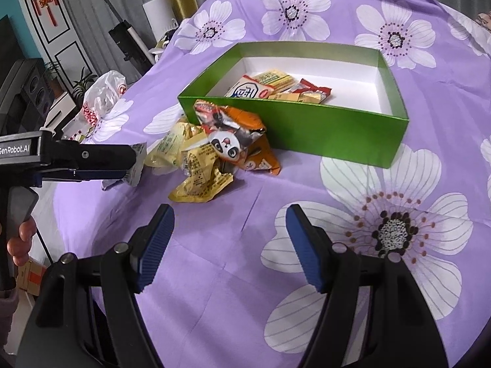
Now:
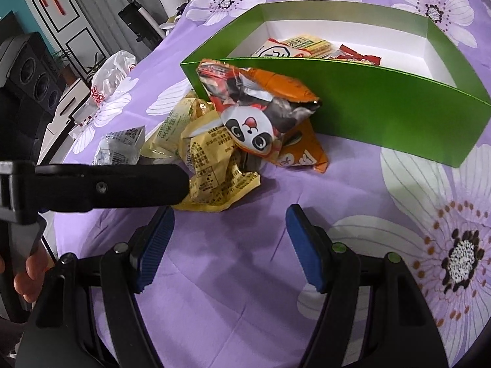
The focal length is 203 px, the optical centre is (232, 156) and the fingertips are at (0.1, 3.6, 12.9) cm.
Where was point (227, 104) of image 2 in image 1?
[212, 129]
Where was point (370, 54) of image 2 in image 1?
[324, 86]
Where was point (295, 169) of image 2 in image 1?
[257, 172]
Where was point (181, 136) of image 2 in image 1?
[180, 150]
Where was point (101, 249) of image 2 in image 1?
[101, 247]
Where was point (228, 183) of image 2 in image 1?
[212, 181]
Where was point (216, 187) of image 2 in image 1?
[204, 183]
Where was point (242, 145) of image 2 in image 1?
[221, 155]
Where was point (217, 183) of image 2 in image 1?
[205, 180]
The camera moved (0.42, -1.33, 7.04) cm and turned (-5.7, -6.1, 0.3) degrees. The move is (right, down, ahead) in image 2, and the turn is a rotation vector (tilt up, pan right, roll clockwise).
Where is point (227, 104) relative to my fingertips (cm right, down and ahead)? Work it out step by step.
Match in image 1: (212, 129)
Lens distortion: small
With the camera's turn undone = (212, 129) rotated by (5.7, 6.1, -0.3) degrees = (233, 108)
Disparity in x = 233 − 227 = 6 px, too small to triangulate
Depth by eye ≈ 11.4 cm
Right of the camera = (x − centre x) × depth / focal length = (227 − 232) × 11.4 / 203 = -0.3 cm
Down from the camera = (y − centre y) × depth / focal length = (104 − 156) × 11.4 / 203 = -2.9 cm
From the fingertips = (right, down, depth) − fingertips = (-0.3, -2.9, 11.4) − (0.1, 3.6, 12.9) = (-0.4, -6.5, -1.5) cm
Between the fingers? no
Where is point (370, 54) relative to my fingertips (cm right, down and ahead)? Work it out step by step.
Match in image 1: (324, 86)
Lens distortion: too large to triangulate
Depth by eye ≈ 20.2 cm
Right of the camera ≈ 18.8 cm
Down from the camera ≈ -13.8 cm
From the fingertips = (right, down, depth) − fingertips = (18.8, -13.8, 20.2) − (0.1, 3.6, 12.9) = (18.7, -17.4, 7.3) cm
Between the fingers? no
